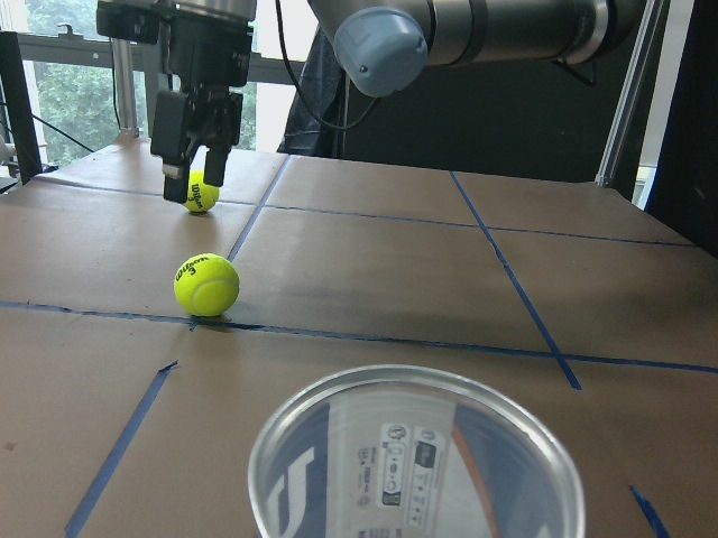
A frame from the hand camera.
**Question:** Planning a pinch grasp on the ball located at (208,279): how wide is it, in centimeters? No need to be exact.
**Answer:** 6 cm

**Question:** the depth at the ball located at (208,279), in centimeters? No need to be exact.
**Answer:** 54 cm

